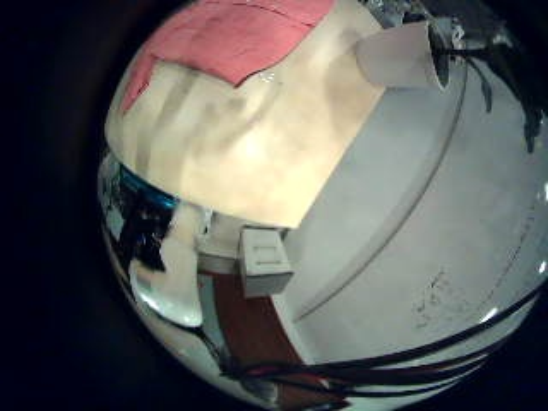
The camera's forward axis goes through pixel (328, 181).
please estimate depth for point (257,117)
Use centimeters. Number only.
23.8
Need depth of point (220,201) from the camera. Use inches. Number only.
10.5
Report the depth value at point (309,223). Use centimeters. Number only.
107.6
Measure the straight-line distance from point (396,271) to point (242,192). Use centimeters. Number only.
74.6
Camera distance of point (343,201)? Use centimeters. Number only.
90.1
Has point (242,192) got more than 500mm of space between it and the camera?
No.
